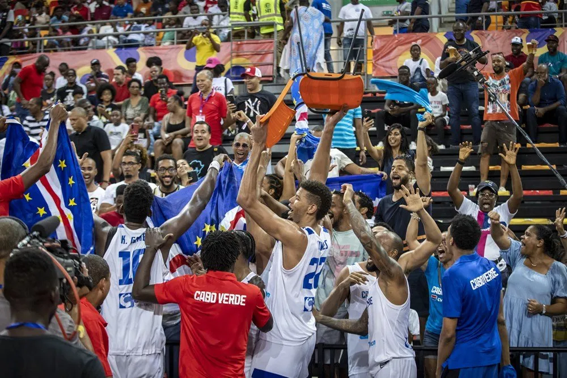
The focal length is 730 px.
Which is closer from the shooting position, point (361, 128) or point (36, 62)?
point (361, 128)

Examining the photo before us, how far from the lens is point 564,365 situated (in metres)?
6.43

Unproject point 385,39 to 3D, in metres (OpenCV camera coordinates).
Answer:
(2.03, -2.98, 14.65)

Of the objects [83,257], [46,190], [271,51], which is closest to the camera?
[83,257]

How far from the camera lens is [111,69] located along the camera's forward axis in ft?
52.9

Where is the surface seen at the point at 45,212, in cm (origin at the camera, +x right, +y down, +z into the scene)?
(-196, 19, 607)

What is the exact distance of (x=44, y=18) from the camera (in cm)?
1877

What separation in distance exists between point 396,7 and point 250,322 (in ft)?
48.5

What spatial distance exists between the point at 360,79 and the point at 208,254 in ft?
5.51

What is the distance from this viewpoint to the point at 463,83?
1207 centimetres

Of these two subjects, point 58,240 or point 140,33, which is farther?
point 140,33

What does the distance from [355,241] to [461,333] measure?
153 cm

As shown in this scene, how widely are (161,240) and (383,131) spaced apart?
751cm

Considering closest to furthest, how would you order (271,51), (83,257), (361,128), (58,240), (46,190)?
1. (58,240)
2. (83,257)
3. (46,190)
4. (361,128)
5. (271,51)

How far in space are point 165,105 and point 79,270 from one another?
391 inches

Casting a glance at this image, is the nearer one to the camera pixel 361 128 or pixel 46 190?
pixel 46 190

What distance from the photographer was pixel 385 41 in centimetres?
1466

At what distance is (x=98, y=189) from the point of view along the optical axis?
851 cm

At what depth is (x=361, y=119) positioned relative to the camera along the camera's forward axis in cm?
1111

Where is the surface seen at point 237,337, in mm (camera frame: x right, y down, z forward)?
(-302, 970, 4797)

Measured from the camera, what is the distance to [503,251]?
734 centimetres

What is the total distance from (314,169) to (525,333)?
2.59 m

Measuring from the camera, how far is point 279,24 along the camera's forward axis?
1433 centimetres
